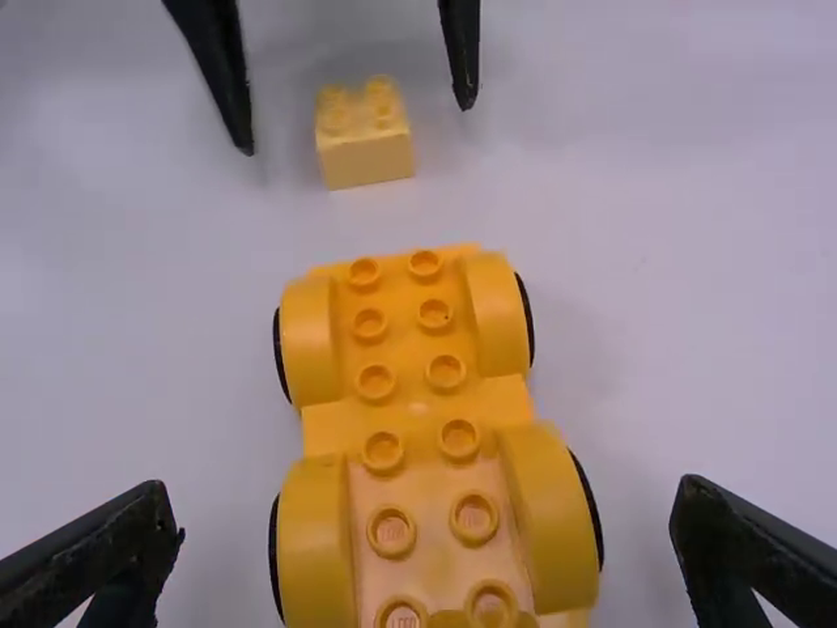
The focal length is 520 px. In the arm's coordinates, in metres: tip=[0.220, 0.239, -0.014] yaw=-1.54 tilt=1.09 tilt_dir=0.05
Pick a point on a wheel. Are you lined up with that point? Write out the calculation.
Wheel: at (277, 336)
Where the gripper would land if lowered straight down: (425, 517)
Error right in the image ~ -0.037 m
Error up in the image ~ 0.045 m
Image right, in the arm's axes = (cos(yaw), sin(yaw)) = (cos(-1.54), sin(-1.54)) = (0.031, -1.000)
Image up, in the arm's axes = (-sin(yaw), cos(yaw)) = (1.000, 0.031)
Move = error right * image right + error up * image up = -0.037 * (0.031, -1.000) + 0.045 * (1.000, 0.031) = (0.044, 0.038) m
New position = tip + move = (0.220, 0.239) + (0.044, 0.038) = (0.264, 0.277) m
Distance to move = sqrt(0.044**2 + 0.038**2) = 0.058 m
Lined up (within 0.02 m)? 0.058 >= 0.02, so no
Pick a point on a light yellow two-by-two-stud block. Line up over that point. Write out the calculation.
Light yellow two-by-two-stud block: at (361, 130)
Where the gripper would land if lowered straight down: (425, 517)
Error right in the image ~ -0.020 m
Error up in the image ~ 0.129 m
Image right, in the arm's axes = (cos(yaw), sin(yaw)) = (cos(-1.54), sin(-1.54)) = (0.031, -1.000)
Image up, in the arm's axes = (-sin(yaw), cos(yaw)) = (1.000, 0.031)
Move = error right * image right + error up * image up = -0.020 * (0.031, -1.000) + 0.129 * (1.000, 0.031) = (0.128, 0.024) m
New position = tip + move = (0.220, 0.239) + (0.128, 0.024) = (0.348, 0.263) m
Distance to move = sqrt(0.128**2 + 0.024**2) = 0.130 m
Lined up before the move (within 0.02 m)? 0.130 >= 0.02, so no
